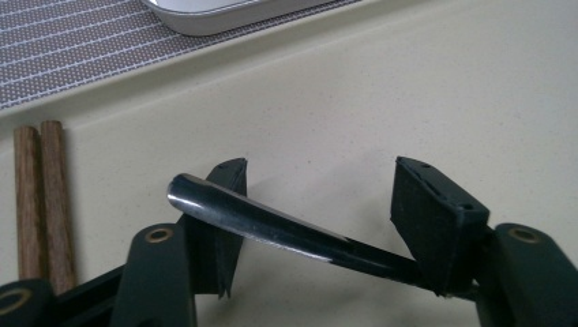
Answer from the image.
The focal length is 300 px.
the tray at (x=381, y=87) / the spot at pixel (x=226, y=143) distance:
78 mm
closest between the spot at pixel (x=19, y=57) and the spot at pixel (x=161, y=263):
the spot at pixel (x=161, y=263)
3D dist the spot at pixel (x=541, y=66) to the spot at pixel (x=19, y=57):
265 mm
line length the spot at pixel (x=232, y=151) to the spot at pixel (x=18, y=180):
77 mm
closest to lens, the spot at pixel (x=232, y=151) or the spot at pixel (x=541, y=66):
the spot at pixel (x=232, y=151)
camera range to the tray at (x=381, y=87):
142 mm
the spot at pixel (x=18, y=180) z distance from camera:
106 mm
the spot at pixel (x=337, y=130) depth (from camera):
130 mm
